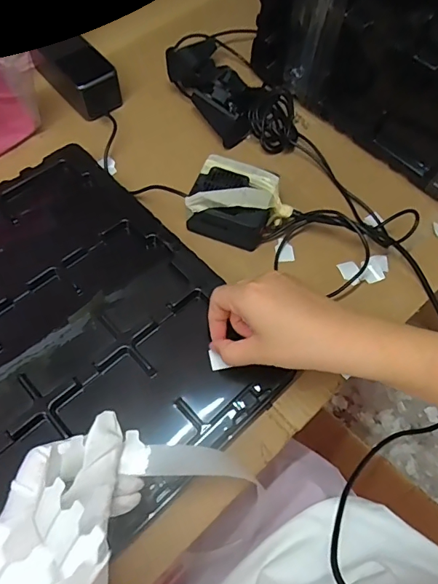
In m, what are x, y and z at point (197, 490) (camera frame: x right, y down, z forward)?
(-0.017, 0.160, 0.366)

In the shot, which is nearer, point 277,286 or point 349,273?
point 277,286

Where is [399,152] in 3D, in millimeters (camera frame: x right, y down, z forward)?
(203, -156, 507)

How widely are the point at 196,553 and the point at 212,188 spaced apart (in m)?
0.356

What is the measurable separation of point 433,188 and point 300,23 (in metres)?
0.229

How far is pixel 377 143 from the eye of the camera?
513mm

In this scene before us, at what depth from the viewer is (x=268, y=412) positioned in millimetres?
398

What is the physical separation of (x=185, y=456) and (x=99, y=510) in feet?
0.244

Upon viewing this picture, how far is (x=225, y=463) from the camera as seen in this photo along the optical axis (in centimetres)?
34.2

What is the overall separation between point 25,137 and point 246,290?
1.143 feet

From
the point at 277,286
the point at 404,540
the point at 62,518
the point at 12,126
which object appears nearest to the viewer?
the point at 62,518

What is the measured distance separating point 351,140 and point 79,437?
44.1cm

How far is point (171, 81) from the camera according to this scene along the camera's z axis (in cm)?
54.4

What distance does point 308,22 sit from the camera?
0.480 meters

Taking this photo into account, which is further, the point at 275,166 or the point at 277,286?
the point at 275,166

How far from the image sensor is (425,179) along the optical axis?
0.496 m

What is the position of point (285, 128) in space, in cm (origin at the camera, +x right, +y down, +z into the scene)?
(7.8, -19.1, 52.9)

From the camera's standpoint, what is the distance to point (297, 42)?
20.01 inches

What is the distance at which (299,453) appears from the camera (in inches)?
19.31

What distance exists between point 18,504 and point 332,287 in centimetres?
32.2

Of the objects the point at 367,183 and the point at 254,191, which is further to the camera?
the point at 367,183

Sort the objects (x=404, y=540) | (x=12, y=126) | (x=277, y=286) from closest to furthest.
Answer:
1. (x=277, y=286)
2. (x=404, y=540)
3. (x=12, y=126)

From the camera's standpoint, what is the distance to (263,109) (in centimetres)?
50.6
